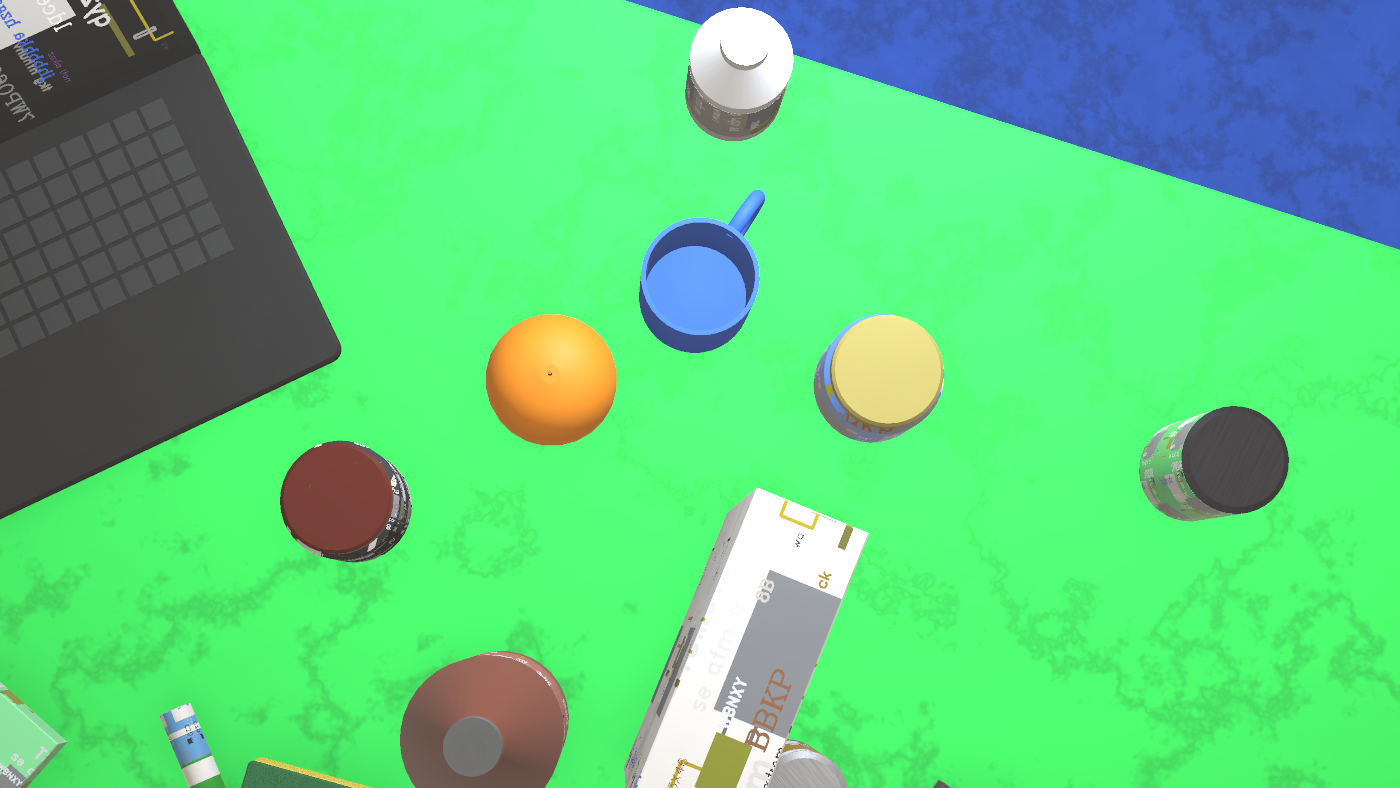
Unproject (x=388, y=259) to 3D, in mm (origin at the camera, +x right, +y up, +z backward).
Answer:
(-205, 88, -1516)

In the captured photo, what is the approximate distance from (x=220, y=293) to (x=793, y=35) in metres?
1.060

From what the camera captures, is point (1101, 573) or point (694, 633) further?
point (1101, 573)

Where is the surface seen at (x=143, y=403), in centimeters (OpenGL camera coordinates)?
(-35.9, -0.6, -148.9)

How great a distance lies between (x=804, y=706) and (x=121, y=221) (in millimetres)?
544

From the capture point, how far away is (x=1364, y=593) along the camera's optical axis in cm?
152.0

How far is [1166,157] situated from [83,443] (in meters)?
1.325

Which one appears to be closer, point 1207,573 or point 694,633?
point 694,633

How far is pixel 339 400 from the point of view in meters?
1.506

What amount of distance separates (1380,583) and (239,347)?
76.4 cm

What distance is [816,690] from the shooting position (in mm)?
1500

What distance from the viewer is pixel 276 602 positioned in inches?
58.74

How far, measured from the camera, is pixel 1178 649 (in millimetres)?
1512

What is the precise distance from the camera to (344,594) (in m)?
1.494

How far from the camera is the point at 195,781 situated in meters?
1.459

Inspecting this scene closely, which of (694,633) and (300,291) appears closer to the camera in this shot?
(694,633)

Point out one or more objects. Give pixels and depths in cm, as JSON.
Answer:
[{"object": "jar", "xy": [879, 378], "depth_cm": 142.0}, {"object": "can", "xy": [1214, 465], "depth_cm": 140.1}]

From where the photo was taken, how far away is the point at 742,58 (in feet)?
4.567
